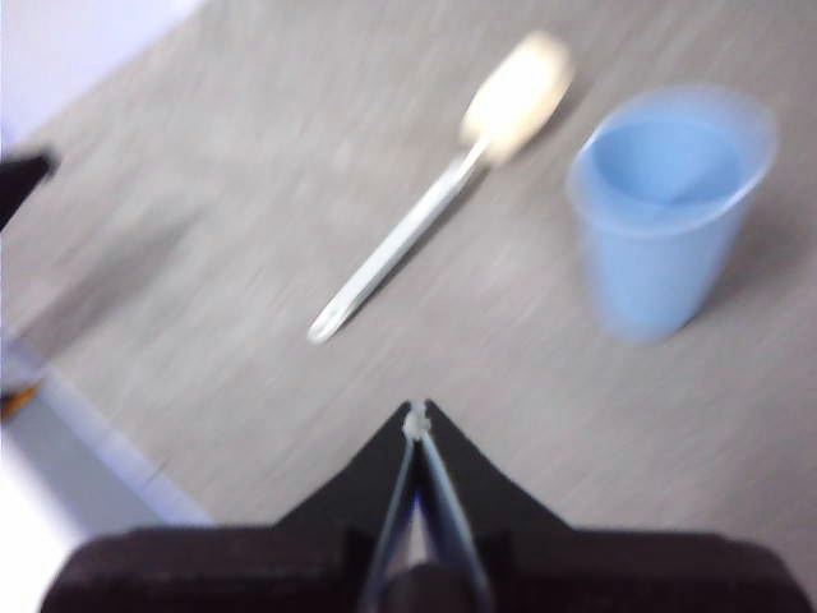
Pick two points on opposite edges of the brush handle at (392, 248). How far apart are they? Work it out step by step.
Physical size ≈ 20.7 cm
Opposite edges: (311, 340), (486, 144)
Size in pixels = √((486 − 311)² + (340 − 144)²) = 263 px
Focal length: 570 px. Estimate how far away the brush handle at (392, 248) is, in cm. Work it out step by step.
Distance = focal length × physical size / size in pixels = 570 × 20.7 / 263 = 44.9 cm
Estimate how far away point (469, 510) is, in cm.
8.4
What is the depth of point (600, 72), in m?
0.508
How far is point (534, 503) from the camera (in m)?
0.088
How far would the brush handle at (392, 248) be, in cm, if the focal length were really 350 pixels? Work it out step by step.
Distance = focal length × physical size / size in pixels = 350 × 20.7 / 263 = 27.5 cm
